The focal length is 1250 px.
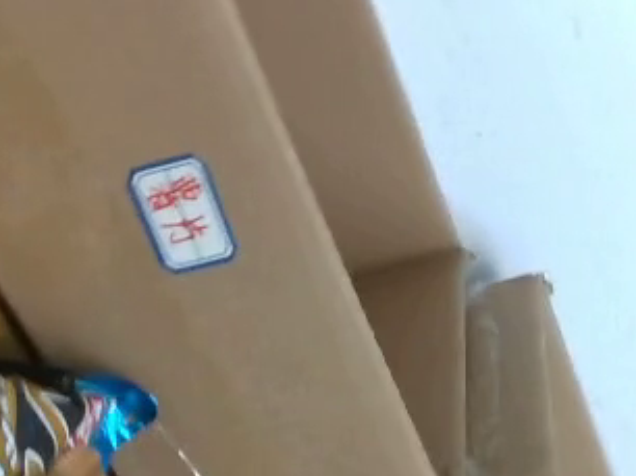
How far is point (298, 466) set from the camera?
0.41m

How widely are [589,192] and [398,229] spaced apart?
0.10 m

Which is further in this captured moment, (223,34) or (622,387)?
(622,387)

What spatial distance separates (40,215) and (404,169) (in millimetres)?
265

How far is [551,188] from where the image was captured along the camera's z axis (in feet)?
2.03

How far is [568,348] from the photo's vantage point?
663 mm

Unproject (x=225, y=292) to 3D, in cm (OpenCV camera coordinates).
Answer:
(-2.7, 1.6, 36.7)

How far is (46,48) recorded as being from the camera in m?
0.33

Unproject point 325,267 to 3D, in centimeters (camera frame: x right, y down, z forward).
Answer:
(0.2, 0.8, 36.3)

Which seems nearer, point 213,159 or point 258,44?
point 213,159

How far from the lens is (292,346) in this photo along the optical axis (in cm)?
37.9

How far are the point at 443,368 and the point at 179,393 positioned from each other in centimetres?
16.1

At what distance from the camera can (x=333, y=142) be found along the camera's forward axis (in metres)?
0.59

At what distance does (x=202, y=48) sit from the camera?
0.33 meters

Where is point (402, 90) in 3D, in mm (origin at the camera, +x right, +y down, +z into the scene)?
(39, -68, 583)

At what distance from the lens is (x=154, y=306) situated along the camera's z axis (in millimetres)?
371

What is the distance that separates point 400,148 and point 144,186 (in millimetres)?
254

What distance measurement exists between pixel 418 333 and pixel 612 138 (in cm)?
14.2

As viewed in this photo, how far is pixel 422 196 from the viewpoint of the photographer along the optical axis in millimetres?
599

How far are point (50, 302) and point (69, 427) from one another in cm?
4.7

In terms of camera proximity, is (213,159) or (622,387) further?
(622,387)
